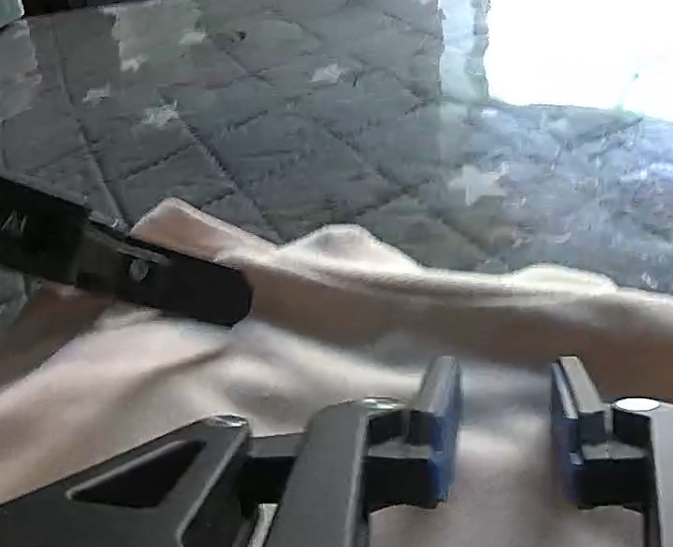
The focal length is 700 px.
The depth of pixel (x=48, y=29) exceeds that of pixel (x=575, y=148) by 0.296 metres.
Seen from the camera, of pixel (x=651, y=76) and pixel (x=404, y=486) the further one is pixel (x=651, y=76).
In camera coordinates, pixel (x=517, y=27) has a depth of 0.409 metres.
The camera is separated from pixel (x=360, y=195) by 0.293 metres.
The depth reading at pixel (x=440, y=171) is 0.295 metres.
